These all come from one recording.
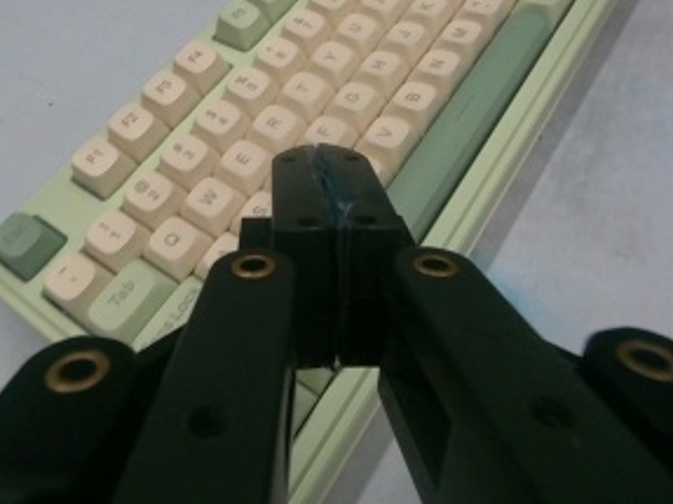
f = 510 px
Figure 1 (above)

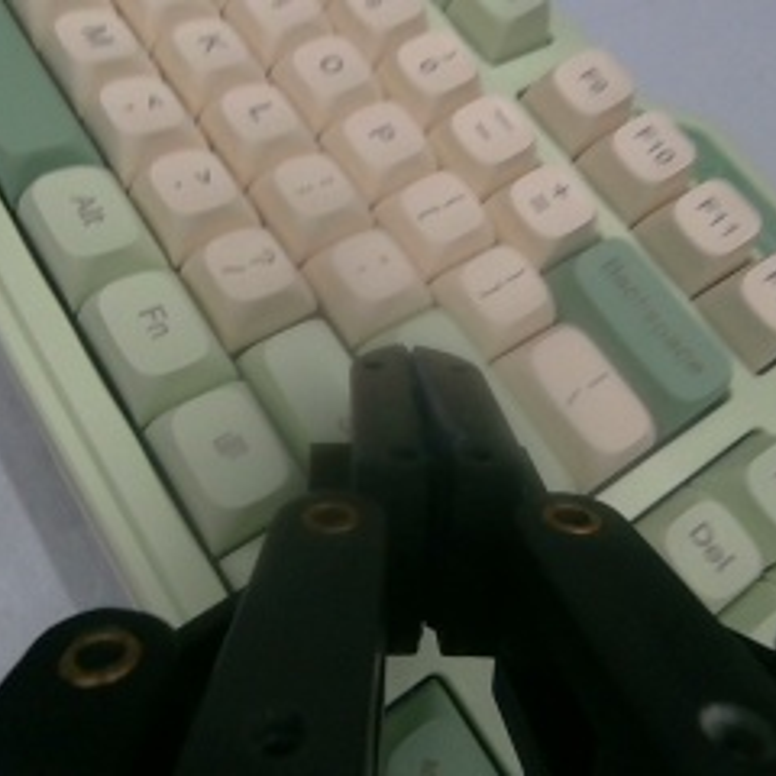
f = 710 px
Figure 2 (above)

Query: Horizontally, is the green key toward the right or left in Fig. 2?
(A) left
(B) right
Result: (B)
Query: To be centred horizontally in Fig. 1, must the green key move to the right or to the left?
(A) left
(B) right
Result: (B)
